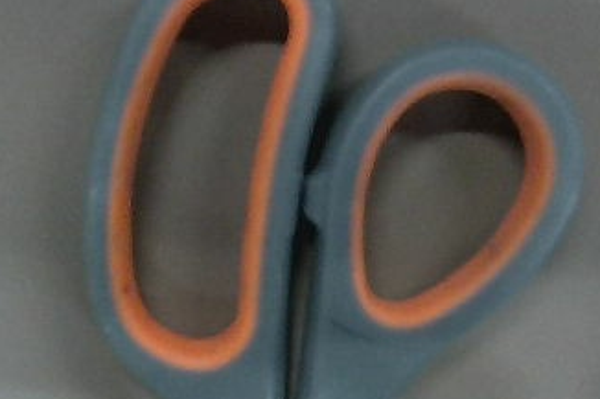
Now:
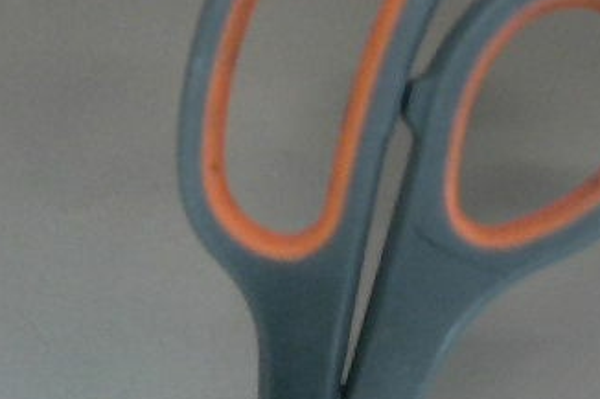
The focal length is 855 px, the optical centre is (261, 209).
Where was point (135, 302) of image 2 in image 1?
out of view
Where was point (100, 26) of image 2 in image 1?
out of view
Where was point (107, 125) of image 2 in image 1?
out of view
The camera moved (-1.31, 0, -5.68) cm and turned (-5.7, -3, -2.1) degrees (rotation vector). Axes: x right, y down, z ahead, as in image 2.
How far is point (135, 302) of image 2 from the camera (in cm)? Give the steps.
In image 1: out of view, so can't triangulate
Depth by eye ≈ 21.2 cm
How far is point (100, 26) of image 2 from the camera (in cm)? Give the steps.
In image 1: out of view, so can't triangulate
Depth by eye ≈ 19.6 cm
